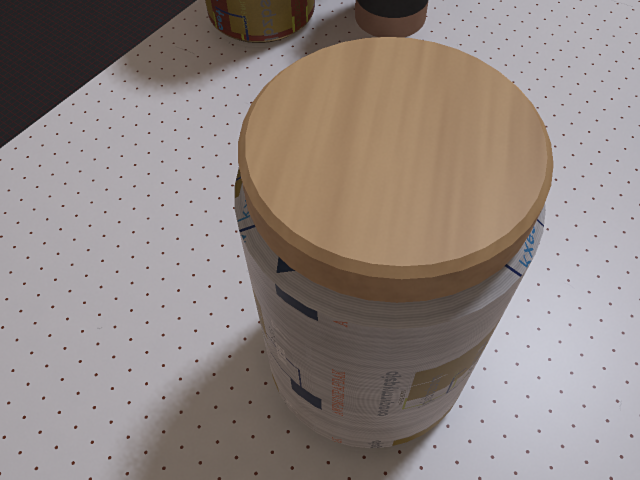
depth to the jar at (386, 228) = 13.5 cm
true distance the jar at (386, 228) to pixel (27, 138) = 26.6 cm
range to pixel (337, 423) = 21.7 cm
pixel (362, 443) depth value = 23.2 cm
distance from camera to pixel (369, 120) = 15.2 cm
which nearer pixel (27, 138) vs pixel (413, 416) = pixel (413, 416)
